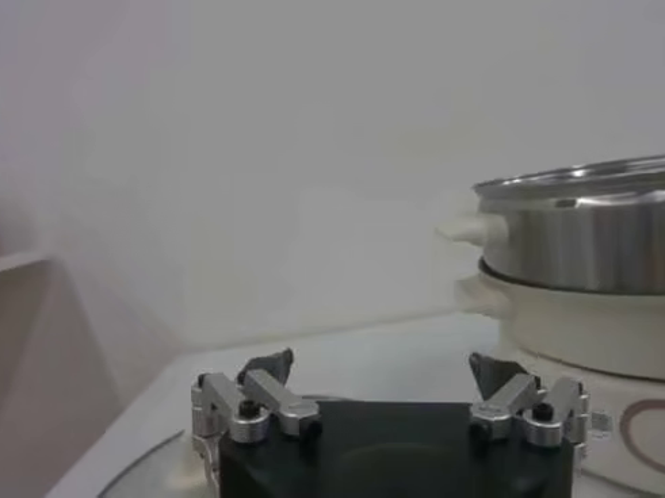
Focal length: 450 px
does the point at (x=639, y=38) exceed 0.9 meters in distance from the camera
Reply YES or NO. NO
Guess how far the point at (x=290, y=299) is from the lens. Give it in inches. Depth: 28.9 inches.
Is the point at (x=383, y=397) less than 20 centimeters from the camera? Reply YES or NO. NO
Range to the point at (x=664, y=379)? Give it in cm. About 26.1 centimeters from the camera.
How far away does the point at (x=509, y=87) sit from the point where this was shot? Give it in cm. It's about 65.2 centimeters away.
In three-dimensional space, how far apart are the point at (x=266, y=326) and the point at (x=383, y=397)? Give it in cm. That's roughly 29.7 centimeters.
